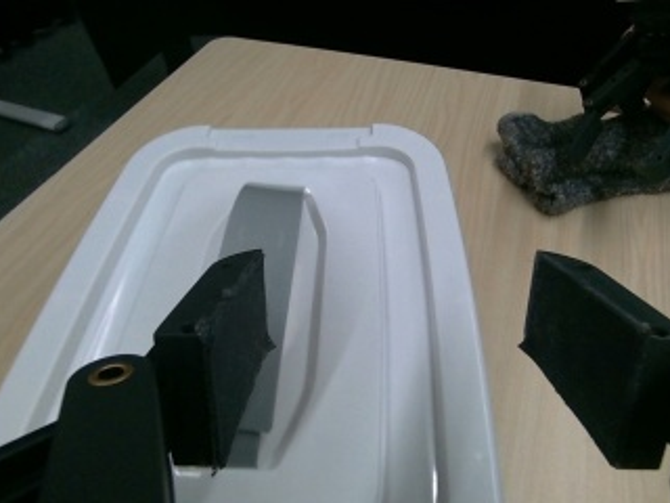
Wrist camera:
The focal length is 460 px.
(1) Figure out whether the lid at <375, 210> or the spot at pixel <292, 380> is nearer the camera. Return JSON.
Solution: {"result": "spot at pixel <292, 380>"}
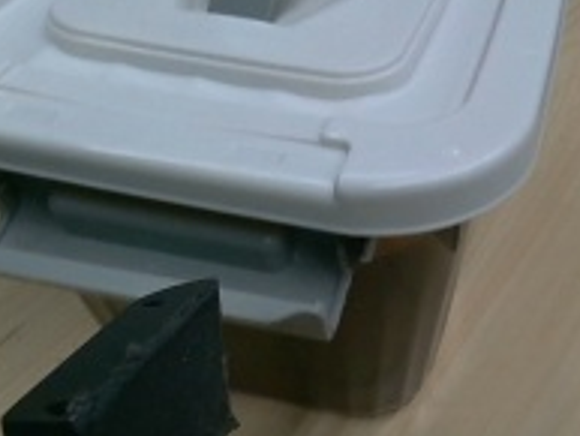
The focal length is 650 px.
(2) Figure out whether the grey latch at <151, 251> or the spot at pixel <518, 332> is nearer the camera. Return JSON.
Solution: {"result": "grey latch at <151, 251>"}
